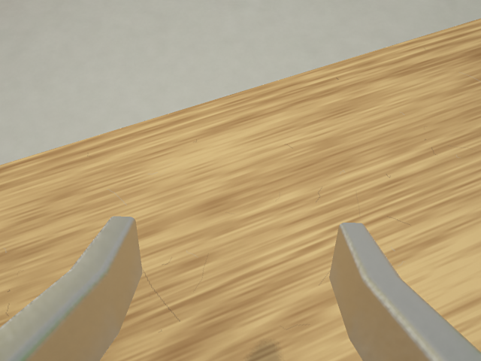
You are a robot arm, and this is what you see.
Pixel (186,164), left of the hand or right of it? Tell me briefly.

Left for pixel (186,164).

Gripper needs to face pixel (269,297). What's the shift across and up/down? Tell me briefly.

Jog 1.8 centimetres to the right and 8.6 centimetres down.

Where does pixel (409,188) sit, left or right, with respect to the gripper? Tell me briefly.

Pixel (409,188)? right.

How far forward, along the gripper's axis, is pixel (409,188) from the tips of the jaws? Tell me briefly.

About 12.5 centimetres, forward only.

